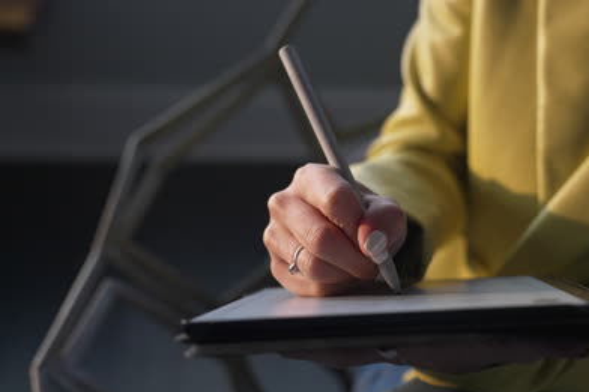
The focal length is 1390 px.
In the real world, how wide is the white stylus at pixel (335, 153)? 0.8 cm
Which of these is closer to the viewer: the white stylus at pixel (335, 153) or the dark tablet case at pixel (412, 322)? the dark tablet case
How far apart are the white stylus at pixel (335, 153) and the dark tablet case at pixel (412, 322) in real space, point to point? 19.0 cm
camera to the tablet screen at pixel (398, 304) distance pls 74.4 cm
